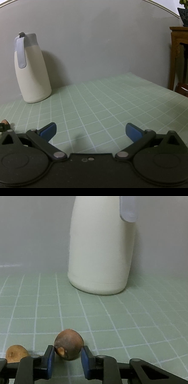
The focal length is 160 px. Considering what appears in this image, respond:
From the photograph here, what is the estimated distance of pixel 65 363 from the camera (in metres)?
0.152

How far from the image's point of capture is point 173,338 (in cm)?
21.5

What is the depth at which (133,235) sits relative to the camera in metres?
0.282

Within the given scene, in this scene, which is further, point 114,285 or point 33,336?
point 114,285

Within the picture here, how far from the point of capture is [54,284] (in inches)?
12.95

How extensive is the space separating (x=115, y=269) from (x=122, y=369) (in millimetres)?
215

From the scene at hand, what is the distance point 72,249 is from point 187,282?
0.417 metres

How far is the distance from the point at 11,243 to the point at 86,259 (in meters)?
0.207

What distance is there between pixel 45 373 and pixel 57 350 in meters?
0.058

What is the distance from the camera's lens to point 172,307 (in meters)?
0.306

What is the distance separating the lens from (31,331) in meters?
0.191

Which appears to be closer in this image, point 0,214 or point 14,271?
point 0,214

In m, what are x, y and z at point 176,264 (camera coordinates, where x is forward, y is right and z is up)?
(0.477, 0.279, 0.093)

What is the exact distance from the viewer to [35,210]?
0.326 metres

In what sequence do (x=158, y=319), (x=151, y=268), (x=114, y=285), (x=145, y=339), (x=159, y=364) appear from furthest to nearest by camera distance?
(x=151, y=268) > (x=114, y=285) > (x=158, y=319) > (x=145, y=339) > (x=159, y=364)

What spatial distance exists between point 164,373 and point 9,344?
16.8 cm

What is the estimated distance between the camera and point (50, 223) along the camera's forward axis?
0.349 metres

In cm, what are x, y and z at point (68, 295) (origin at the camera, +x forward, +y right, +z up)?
(29.2, -4.7, -0.9)

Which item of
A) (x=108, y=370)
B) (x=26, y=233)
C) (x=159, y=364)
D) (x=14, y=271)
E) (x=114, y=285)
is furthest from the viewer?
(x=14, y=271)

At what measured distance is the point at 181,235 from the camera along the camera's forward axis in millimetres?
438

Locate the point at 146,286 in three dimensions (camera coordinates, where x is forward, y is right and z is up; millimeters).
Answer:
(383, 131, 12)

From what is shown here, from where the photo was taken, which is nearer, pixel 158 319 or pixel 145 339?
pixel 145 339
